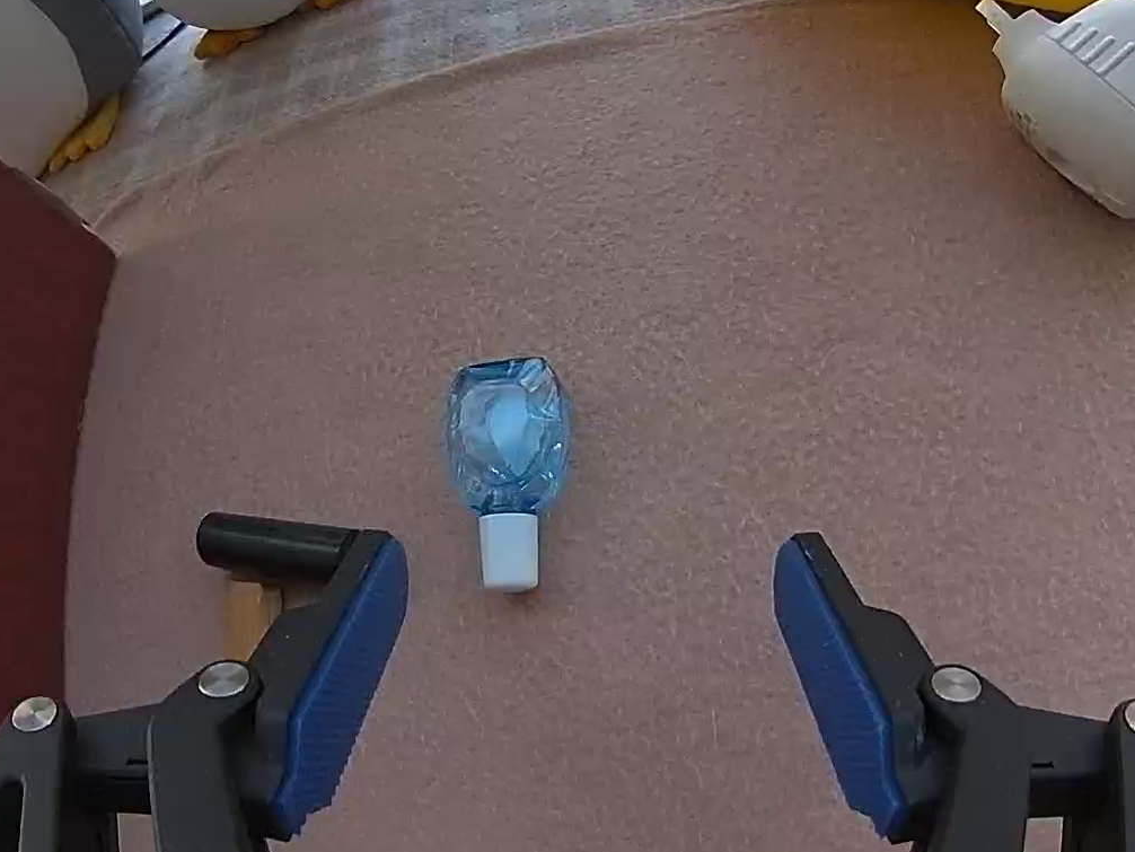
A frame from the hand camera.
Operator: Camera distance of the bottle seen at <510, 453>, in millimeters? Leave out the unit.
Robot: 162
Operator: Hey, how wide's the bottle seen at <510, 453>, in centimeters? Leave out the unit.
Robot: 2.8
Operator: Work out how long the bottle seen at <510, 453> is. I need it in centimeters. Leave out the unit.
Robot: 5.6
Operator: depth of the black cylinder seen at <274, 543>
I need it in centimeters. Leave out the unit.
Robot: 16.5
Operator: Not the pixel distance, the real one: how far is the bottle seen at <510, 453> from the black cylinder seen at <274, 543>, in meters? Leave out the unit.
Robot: 0.069
